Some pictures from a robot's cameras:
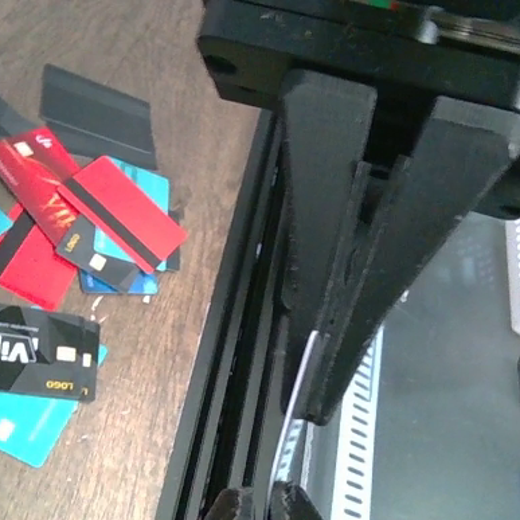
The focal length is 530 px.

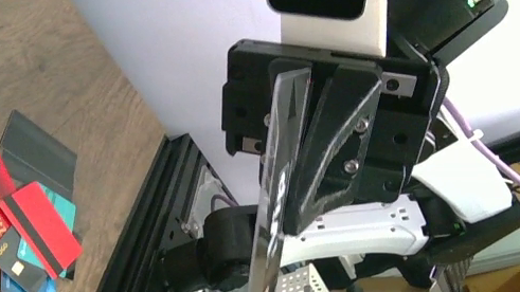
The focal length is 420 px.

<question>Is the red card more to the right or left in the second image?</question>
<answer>left</answer>
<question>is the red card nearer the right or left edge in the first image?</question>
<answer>left</answer>
